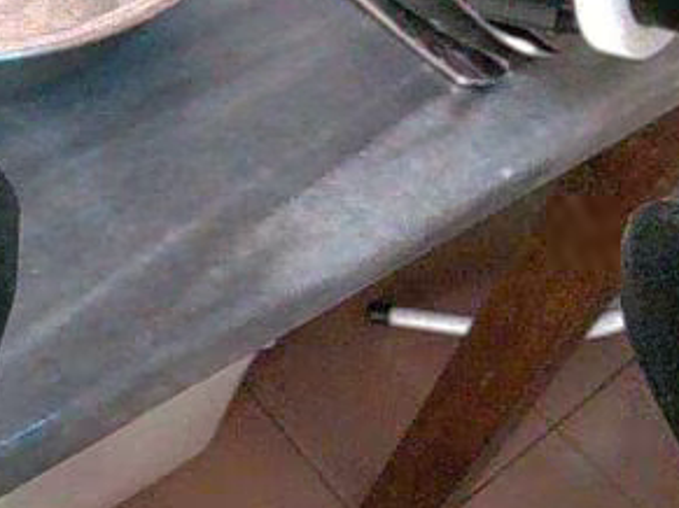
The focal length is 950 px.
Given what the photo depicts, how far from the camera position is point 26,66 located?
177 millimetres

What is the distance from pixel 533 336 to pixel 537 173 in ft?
1.428

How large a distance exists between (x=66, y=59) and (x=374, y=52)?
10.0cm

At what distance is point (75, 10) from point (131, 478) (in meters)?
0.676

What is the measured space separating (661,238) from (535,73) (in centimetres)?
18.1

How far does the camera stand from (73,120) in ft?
0.681

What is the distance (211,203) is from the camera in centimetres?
20.3

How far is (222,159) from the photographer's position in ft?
0.701

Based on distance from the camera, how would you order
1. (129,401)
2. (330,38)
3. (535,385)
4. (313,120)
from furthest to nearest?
(535,385) > (330,38) > (313,120) > (129,401)

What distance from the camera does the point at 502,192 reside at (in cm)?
23.8

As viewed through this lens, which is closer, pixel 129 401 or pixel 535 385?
pixel 129 401

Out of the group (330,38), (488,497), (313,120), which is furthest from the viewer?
(488,497)

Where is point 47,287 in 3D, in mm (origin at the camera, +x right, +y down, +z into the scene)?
(-55, 6, 176)

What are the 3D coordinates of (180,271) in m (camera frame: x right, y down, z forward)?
(-0.032, 0.003, 0.188)

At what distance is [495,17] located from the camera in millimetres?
270

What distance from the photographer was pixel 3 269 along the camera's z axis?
96mm

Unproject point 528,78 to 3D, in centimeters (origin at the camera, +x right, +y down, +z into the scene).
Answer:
(5.3, -5.0, 26.9)

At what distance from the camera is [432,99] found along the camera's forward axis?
0.250 metres

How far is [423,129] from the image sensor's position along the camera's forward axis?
24.1 cm

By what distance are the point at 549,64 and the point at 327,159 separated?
3.51 inches

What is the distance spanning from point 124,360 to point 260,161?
0.211 feet

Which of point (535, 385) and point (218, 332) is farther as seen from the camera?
point (535, 385)

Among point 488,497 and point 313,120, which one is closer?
point 313,120
